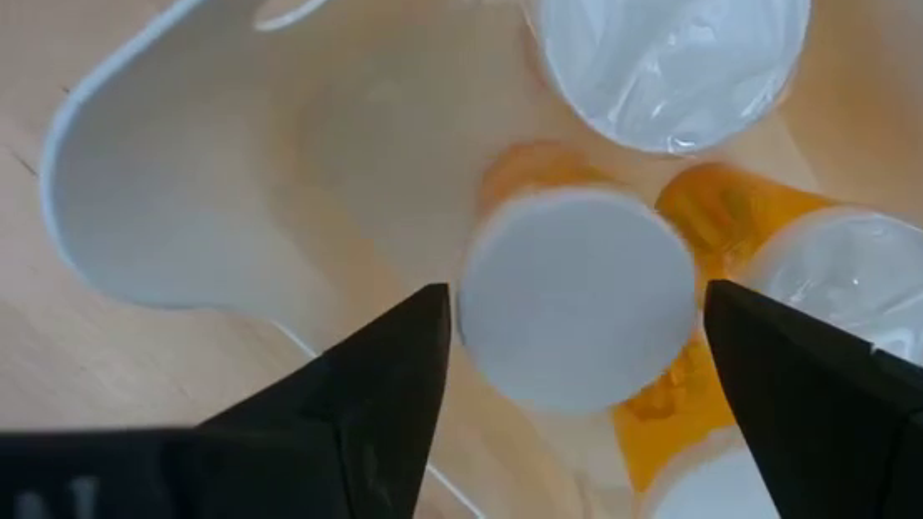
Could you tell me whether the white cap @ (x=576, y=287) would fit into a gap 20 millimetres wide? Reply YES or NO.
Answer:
NO
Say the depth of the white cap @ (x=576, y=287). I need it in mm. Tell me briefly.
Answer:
From where the picture was taken, the white cap @ (x=576, y=287) is about 96 millimetres away.
